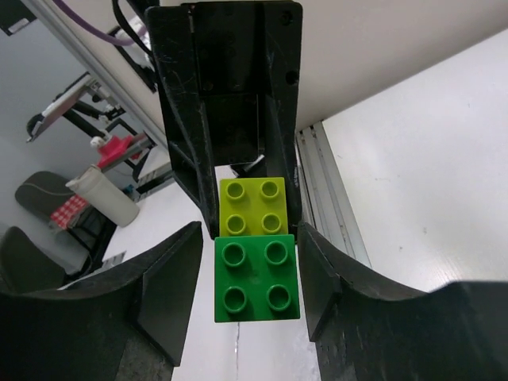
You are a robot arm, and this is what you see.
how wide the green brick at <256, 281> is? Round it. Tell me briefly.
Best guess: 0.03 m.

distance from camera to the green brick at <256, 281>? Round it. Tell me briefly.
0.12 m from the camera.

